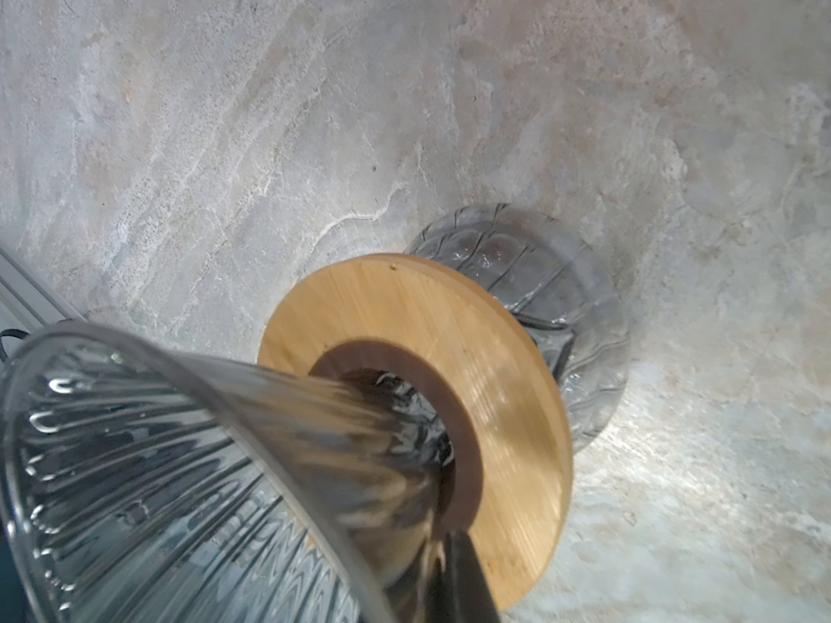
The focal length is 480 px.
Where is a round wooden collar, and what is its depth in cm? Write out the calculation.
Position in the image: (394, 315)
Edges: (318, 271), (564, 522)
Apparent span = sqrt((564 - 318)^2 + (522 - 271)^2) = 351 px
True span: about 8.6 cm
Distance = focal length * true span / apparent span = 480 * 8.6 / 351 = 11.8 cm
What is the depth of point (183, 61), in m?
0.298
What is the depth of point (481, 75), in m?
0.212
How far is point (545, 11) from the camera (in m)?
0.195
